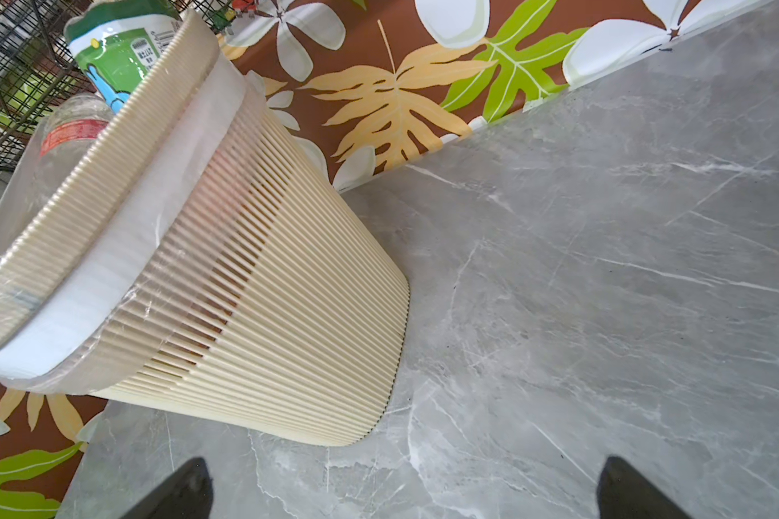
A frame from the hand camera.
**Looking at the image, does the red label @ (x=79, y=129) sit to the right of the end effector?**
Nope.

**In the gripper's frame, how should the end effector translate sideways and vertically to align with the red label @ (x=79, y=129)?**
19.3 centimeters to the left, 5.1 centimeters up.

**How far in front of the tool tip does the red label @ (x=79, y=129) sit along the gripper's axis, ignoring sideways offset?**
Approximately 17.3 centimeters.

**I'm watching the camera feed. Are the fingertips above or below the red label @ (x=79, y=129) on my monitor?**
Below.

